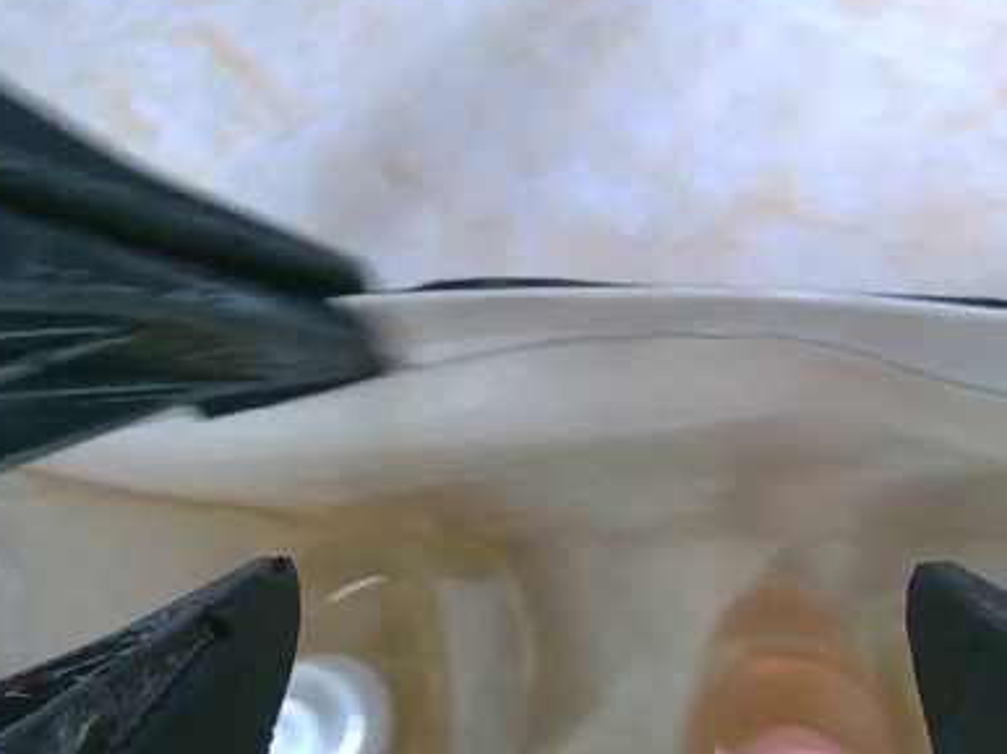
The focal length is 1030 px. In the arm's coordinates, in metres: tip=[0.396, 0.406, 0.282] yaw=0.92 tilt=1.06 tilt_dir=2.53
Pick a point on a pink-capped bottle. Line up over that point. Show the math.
Pink-capped bottle: pixel (796, 747)
Spot straight below the gripper: (663, 601)
Gap right in the image: about 0.032 m
Gap up in the image: about -0.032 m
Image right, in the arm's axes = (cos(yaw), sin(yaw)) = (cos(0.92), sin(0.92)) = (0.606, 0.796)
Image up, in the arm's axes = (-sin(yaw), cos(yaw)) = (-0.796, 0.606)
Move = gap right * image right + gap up * image up = 0.032 * (0.606, 0.796) + (-0.032) * (-0.796, 0.606) = (0.045, 0.006) m
New position = tip + move = (0.396, 0.406) + (0.045, 0.006) = (0.441, 0.412) m
Length of the move = sqrt(0.045^2 + 0.006^2) = 0.045 m
Lined up before moving (within 0.02 m)? 0.045 >= 0.02, so no
